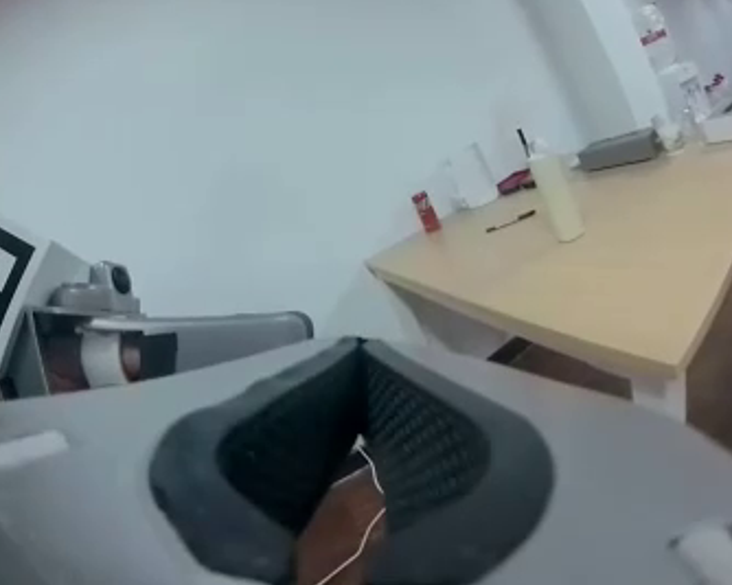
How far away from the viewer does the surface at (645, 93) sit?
about 1198 mm

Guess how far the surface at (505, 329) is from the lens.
about 513 mm

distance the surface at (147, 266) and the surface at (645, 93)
about 2350 mm

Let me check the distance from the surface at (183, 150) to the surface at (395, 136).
about 745 mm

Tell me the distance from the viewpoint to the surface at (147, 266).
about 958 mm

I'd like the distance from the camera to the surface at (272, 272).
about 1076 mm

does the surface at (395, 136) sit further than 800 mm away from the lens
yes

